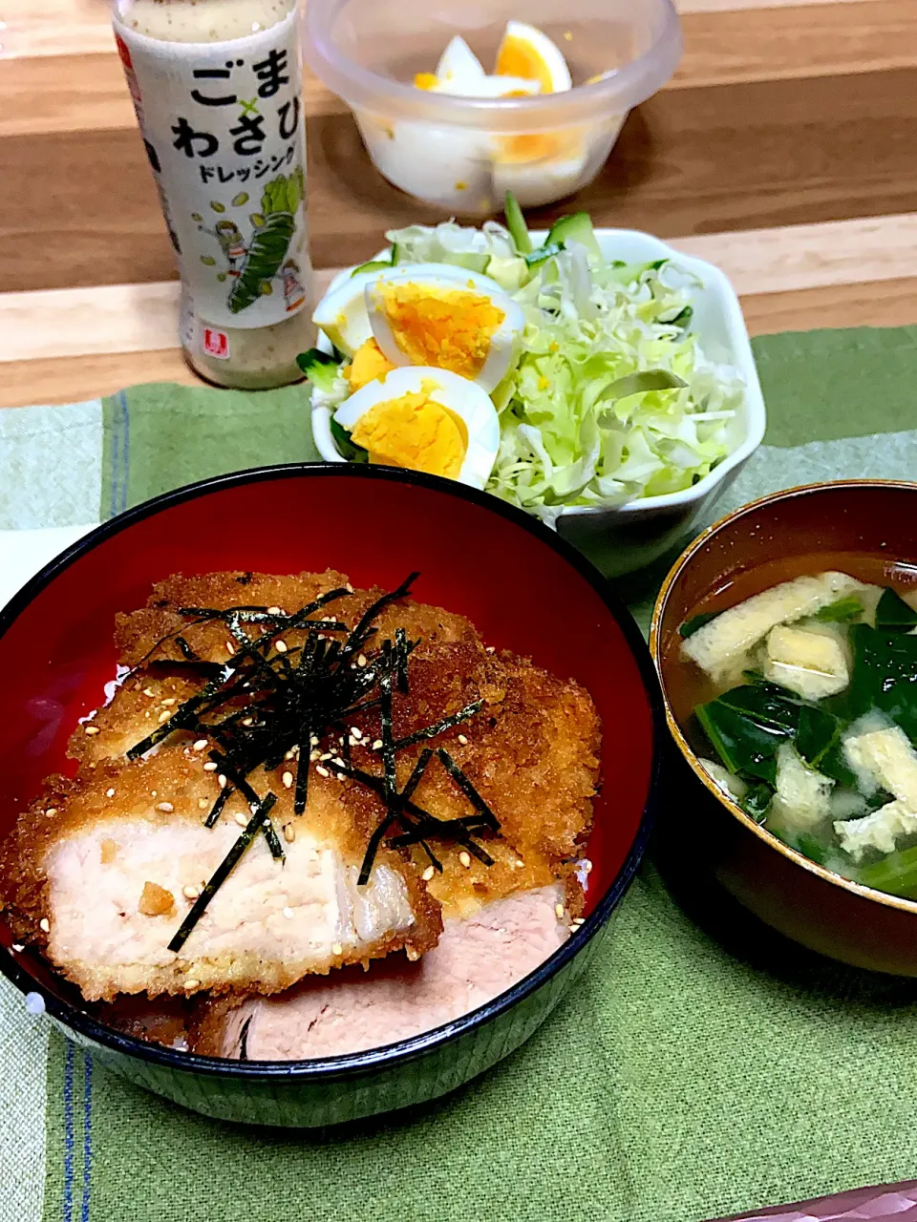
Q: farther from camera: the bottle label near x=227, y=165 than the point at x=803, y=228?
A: no
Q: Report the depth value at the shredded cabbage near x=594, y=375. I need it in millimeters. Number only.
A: 472
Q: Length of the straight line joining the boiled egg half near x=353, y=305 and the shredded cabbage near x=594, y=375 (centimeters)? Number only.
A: 7.9
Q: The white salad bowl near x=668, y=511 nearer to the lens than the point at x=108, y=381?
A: yes
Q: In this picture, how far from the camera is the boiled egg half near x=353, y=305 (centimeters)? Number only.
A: 46.9
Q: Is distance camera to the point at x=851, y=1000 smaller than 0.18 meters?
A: no
